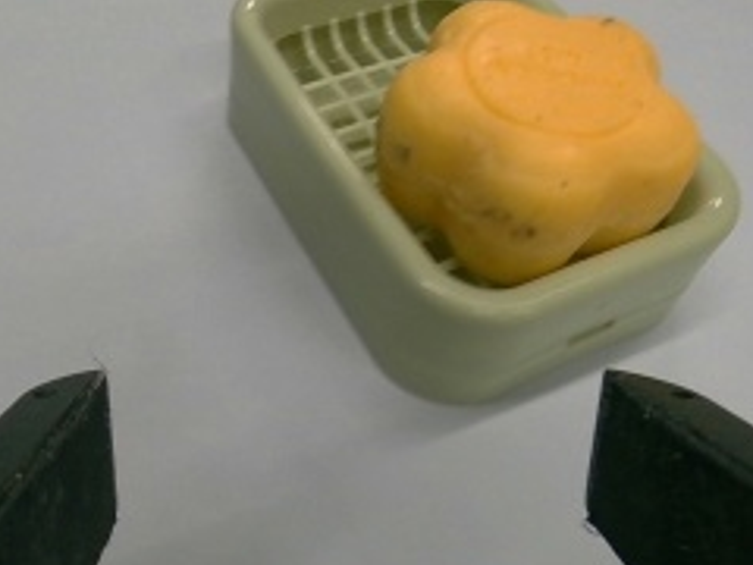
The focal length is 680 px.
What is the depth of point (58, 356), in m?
0.160
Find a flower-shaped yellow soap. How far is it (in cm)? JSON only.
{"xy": [541, 136], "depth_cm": 12.8}
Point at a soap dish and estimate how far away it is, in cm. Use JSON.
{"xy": [462, 337], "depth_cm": 13.8}
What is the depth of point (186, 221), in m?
0.183
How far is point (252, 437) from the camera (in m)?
0.152
